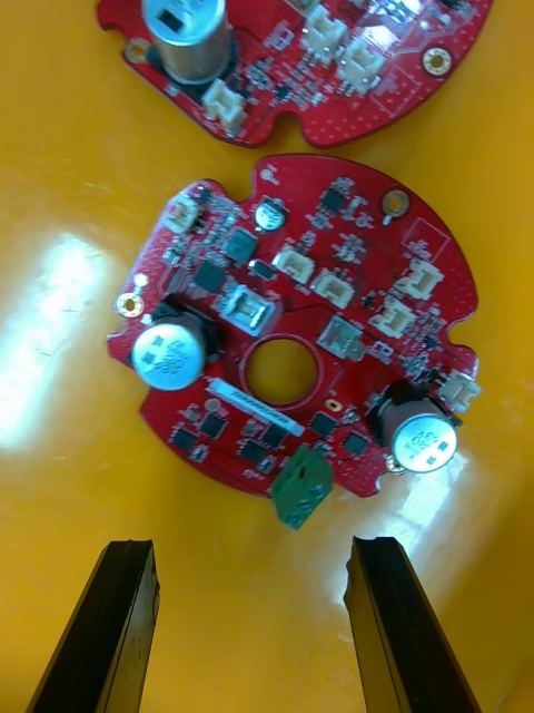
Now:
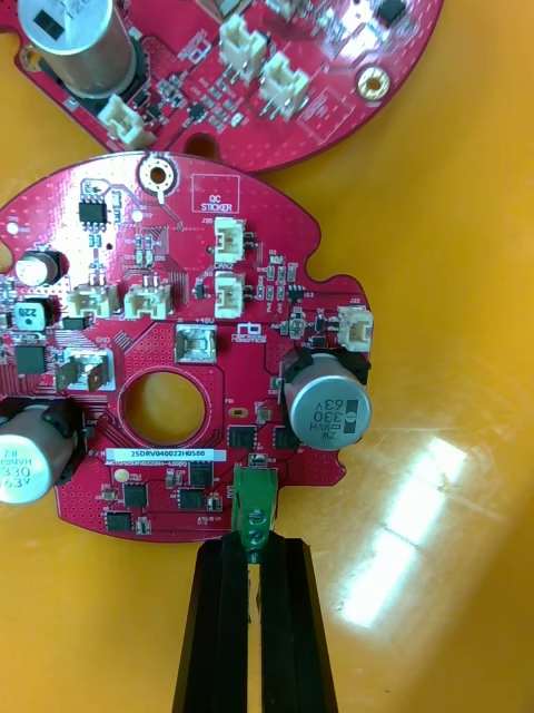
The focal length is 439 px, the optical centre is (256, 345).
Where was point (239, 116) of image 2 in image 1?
[319, 95]
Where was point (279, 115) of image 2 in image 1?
[355, 92]
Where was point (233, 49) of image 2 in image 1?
[318, 35]
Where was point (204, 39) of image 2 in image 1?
[285, 28]
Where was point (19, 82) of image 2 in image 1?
[118, 74]
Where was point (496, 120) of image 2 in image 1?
out of view
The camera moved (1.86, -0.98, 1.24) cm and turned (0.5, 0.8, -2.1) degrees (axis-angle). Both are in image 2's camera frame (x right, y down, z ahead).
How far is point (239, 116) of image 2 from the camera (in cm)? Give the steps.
Same point in image 1: (319, 95)
Lens distortion: small
Without the rotation = (319, 95) rotated by (-0.5, -0.8, 2.1) degrees = (321, 103)
Parallax in x = 321 - 239 = 82 px
Pixels from centre = 321 - 256 = 65 px
Depth = (focal length * move right - pixels from centre * move ahead) / parallax = (439 * 1.86 - 65 * 1.24) / 82 = (816.54 - 80.6) / 82 = 735.94 / 82 = 9.0 cm
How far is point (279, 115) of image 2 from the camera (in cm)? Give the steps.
Same point in image 1: (355, 92)
Lens distortion: small
Without the rotation = (355, 92) rotated by (-0.5, -0.8, 2.1) degrees = (357, 102)
Parallax in x = 357 - 279 = 78 px
Pixels from centre = 357 - 256 = 101 px
Depth = (focal length * move right - pixels from centre * move ahead) / parallax = (439 * 1.86 - 101 * 1.24) / 78 = (816.54 - 125.24) / 78 = 691.3 / 78 = 8.9 cm
